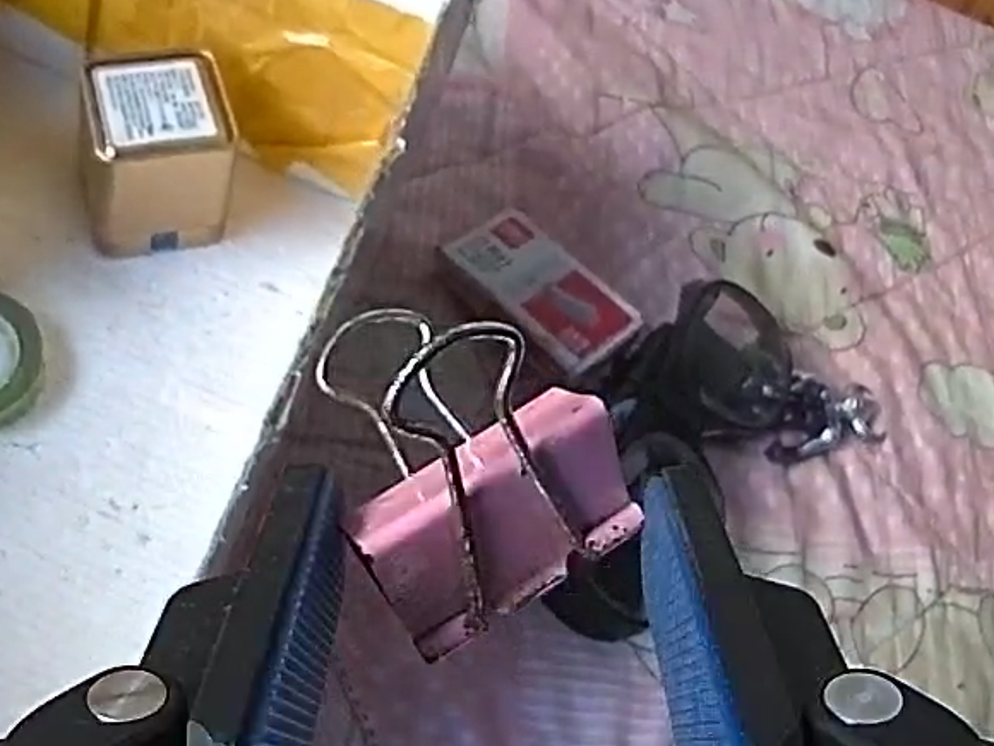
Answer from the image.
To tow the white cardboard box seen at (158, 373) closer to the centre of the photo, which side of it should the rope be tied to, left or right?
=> right
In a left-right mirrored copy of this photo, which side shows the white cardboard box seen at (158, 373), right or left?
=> right
